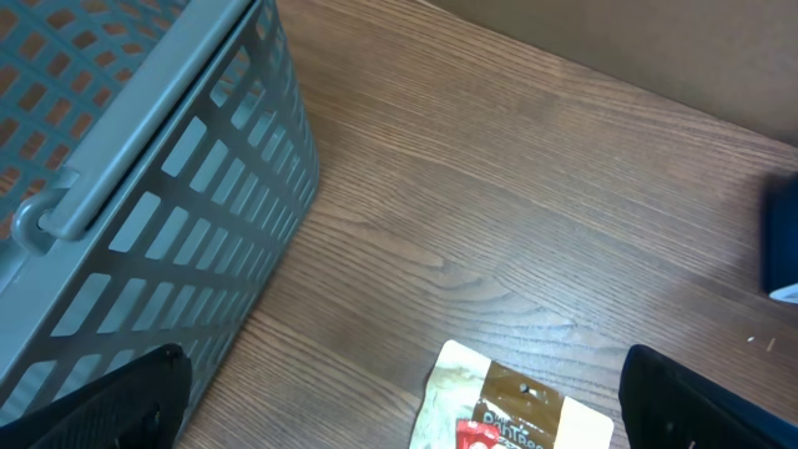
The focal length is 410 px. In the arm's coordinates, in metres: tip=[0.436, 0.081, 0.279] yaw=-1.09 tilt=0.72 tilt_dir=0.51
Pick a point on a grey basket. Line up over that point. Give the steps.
Grey basket: pixel (147, 228)
Spot straight below the gripper: (406, 345)
Offset right in the image ≈ -0.103 m
Offset up in the image ≈ 0.048 m
Image right, in the arm's axes = (cos(yaw), sin(yaw)) = (cos(-1.09), sin(-1.09)) = (0.462, -0.887)
Image up, in the arm's axes = (-sin(yaw), cos(yaw)) = (0.887, 0.462)
Move = offset right × image right + offset up × image up = -0.103 × (0.462, -0.887) + 0.048 × (0.887, 0.462) = (-0.005, 0.114) m
New position = tip + move = (0.436, 0.081) + (-0.005, 0.114) = (0.431, 0.195) m
Distance to move = √((-0.005)² + 0.114²) = 0.114 m
Lined up to begin with (within 0.02 m)? 0.114 ≥ 0.02, so no
